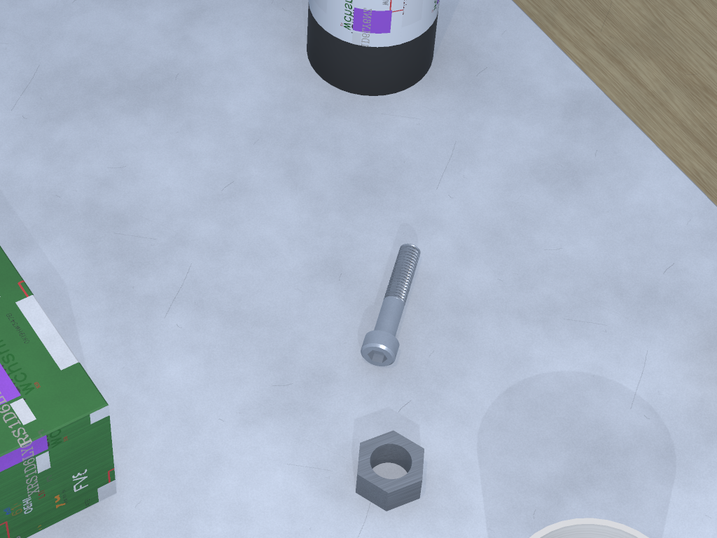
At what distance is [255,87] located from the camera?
3.701 feet

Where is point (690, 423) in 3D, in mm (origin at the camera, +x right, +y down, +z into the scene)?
(171, 80, 992)

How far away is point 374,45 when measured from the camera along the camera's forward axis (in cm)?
109.7

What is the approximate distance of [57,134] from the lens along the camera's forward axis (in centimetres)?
109.7

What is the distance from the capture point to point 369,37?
1.092 m

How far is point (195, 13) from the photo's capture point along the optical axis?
1.165m

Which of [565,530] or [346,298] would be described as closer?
[565,530]

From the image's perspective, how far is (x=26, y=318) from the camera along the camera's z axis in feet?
3.010

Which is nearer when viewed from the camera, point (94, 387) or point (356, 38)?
point (94, 387)

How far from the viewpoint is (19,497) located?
90.1cm

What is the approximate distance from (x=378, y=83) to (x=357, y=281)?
5.53 inches

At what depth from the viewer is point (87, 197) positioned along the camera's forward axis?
1068mm

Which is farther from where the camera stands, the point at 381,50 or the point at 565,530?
the point at 381,50

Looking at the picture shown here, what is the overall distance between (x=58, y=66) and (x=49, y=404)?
1.002 ft

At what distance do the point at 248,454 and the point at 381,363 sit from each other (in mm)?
87

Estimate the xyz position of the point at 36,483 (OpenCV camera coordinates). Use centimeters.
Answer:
(-15.1, 10.0, 90.0)

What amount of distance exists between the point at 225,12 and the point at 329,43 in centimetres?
9.0

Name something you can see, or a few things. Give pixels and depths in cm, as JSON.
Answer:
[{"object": "bolt", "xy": [391, 309], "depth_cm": 101.0}]
